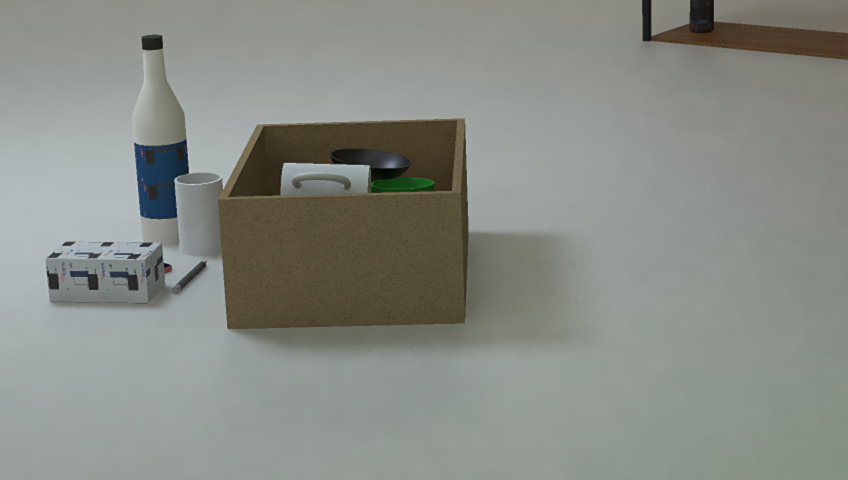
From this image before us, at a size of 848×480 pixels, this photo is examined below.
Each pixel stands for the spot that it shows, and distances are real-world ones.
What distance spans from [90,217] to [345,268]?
69.2 cm

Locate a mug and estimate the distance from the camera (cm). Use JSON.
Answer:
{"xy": [199, 213], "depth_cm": 261.4}

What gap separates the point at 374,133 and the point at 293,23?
5.950ft

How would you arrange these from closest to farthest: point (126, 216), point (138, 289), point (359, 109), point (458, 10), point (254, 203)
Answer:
point (254, 203)
point (138, 289)
point (126, 216)
point (359, 109)
point (458, 10)

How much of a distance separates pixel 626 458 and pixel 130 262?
81.6cm

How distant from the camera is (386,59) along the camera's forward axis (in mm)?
3945

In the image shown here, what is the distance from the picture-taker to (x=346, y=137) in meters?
2.650

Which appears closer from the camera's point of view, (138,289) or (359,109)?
(138,289)

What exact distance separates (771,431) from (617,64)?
1936 millimetres

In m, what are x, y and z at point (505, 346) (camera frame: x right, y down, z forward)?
(0.098, 0.129, 2.229)

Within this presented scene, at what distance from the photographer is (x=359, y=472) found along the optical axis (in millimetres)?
1890

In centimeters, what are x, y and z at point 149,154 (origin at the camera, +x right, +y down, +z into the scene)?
(-39.4, -12.3, 265.0)

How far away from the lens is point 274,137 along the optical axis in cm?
265.4

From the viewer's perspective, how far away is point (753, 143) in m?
3.131

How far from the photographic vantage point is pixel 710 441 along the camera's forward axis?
193.2 centimetres

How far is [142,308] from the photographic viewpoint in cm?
241.8

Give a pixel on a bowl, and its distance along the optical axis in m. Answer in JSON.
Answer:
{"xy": [377, 160], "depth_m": 2.575}

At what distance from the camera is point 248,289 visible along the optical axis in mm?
2311

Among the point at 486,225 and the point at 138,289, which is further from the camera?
the point at 486,225
